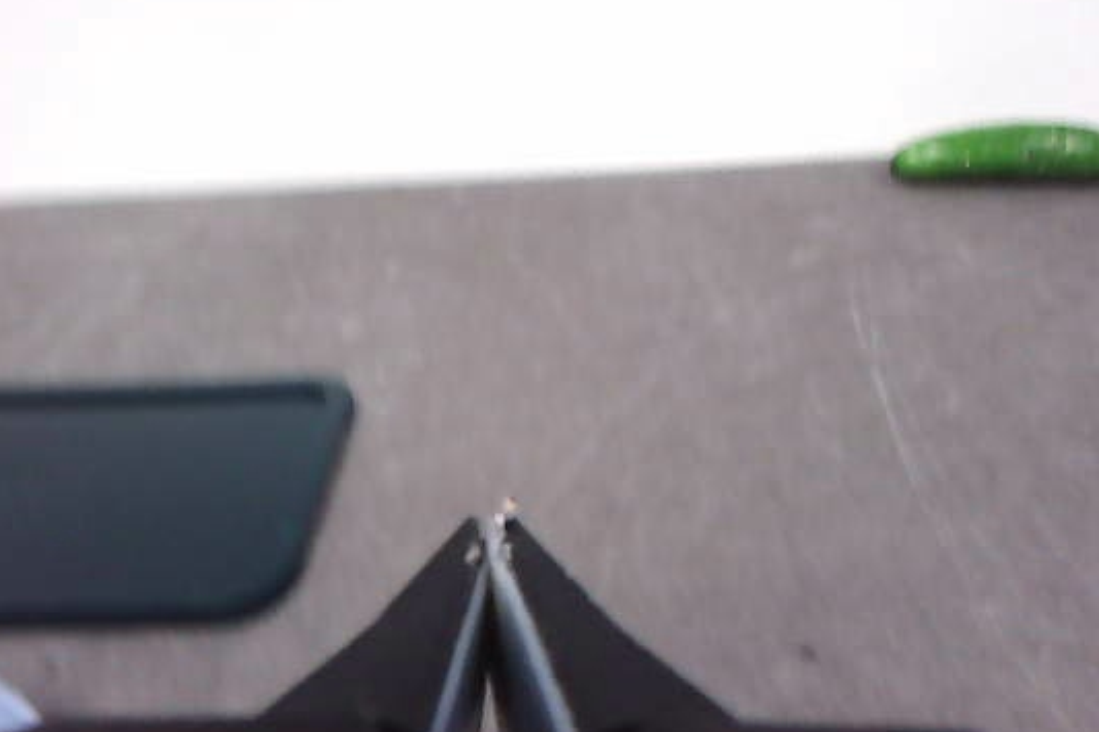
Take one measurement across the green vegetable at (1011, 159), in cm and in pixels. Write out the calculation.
Real size ~ 4.8 cm
Edge pixels: (1011, 122), (1011, 184)
Size in pixels = 184 - 122 = 62 px
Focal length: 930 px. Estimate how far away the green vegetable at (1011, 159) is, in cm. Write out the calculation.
Distance from the camera = focal length * real size / size in pixels = 930 * 4.8 / 62 = 72.0 cm
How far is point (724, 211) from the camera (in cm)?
68.3
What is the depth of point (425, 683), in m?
0.085
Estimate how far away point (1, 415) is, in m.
0.451
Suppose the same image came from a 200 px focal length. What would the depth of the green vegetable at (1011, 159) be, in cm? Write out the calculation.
Distance from the camera = focal length * real size / size in pixels = 200 * 4.8 / 62 = 15.5 cm
